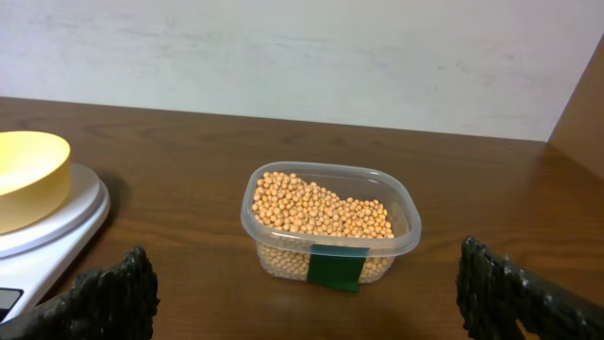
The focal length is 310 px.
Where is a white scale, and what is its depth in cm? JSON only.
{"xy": [41, 248], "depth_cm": 26.7}
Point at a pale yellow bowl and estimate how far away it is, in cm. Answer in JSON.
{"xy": [34, 151], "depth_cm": 30.8}
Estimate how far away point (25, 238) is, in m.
0.260
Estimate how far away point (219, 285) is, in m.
0.280
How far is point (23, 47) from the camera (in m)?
0.536
